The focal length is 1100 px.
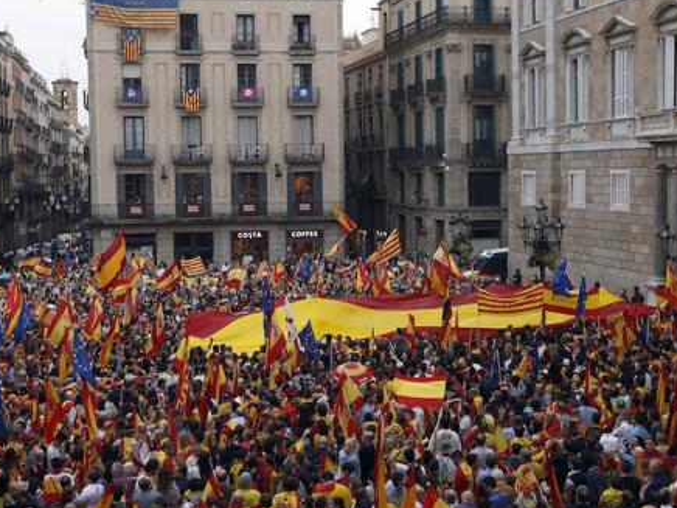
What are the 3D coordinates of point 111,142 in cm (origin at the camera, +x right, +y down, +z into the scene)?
(-1092, -537, 5231)

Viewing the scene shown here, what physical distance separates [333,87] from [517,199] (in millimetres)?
16387

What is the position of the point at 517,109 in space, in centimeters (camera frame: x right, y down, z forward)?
(660, -532, 4051)

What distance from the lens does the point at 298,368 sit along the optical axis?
20.8m

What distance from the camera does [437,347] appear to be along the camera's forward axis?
74.7 ft

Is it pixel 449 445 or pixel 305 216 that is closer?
pixel 449 445

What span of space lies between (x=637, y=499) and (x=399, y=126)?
157 ft

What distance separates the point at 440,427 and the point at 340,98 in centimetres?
4134

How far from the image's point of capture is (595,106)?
35240 mm

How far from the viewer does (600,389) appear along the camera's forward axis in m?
17.5

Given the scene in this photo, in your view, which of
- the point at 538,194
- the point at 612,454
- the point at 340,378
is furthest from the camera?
the point at 538,194

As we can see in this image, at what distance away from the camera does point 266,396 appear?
56.8 feet

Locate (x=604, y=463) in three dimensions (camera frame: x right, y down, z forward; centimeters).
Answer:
(320, 252, 1325)

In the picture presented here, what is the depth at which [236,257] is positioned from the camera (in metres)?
54.2

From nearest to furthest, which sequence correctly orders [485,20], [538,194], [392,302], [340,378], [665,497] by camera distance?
[665,497], [340,378], [392,302], [538,194], [485,20]

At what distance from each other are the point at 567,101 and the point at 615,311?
14.0m

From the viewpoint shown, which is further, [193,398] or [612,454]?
[193,398]

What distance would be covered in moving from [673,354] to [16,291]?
14.0 metres

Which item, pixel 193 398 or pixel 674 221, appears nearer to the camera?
pixel 193 398

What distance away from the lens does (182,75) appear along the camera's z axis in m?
52.9

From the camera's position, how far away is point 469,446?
14217 millimetres

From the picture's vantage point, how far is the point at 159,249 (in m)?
53.3

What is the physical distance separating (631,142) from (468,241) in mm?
13566
